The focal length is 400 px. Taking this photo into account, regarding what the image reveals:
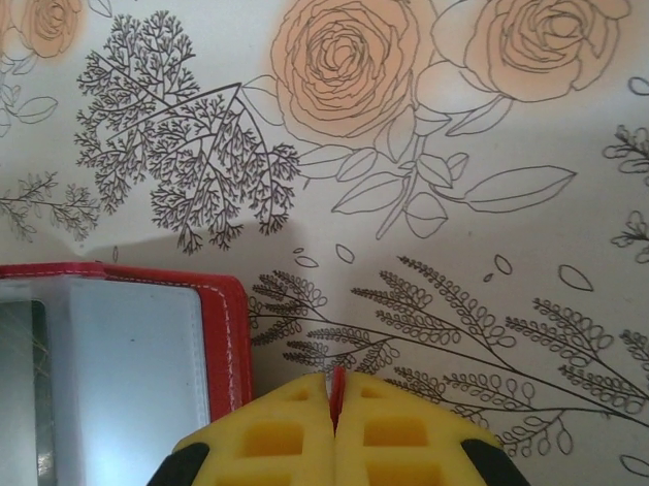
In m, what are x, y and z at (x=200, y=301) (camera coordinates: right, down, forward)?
(-0.028, 0.013, 0.091)

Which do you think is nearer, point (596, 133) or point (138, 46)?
point (596, 133)

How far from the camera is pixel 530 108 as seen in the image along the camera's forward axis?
0.079 meters

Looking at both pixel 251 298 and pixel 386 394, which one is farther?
pixel 251 298

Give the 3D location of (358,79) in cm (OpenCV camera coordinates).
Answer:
(0.8, -3.8, 9.2)

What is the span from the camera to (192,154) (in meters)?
0.112

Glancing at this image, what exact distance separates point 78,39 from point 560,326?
15.6 cm

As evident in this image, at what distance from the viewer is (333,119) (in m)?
0.095

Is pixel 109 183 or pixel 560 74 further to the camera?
pixel 109 183

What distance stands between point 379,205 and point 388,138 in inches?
0.60

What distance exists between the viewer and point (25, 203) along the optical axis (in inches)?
5.54

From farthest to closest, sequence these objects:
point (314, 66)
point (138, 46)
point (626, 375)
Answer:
point (138, 46)
point (314, 66)
point (626, 375)

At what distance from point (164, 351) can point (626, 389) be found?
0.097 metres

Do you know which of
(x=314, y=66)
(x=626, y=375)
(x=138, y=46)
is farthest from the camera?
(x=138, y=46)

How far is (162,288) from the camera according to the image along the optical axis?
0.094 m

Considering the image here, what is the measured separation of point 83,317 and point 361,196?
0.078 meters

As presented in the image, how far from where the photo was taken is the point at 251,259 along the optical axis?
4.17 inches

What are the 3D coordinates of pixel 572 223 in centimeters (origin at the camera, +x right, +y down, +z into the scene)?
(4.8, -0.4, 7.7)

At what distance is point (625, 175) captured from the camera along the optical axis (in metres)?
0.073

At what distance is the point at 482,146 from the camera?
0.272 feet

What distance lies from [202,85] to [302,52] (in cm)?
3.0

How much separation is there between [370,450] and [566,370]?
4.5cm

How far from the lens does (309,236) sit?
9.9 cm
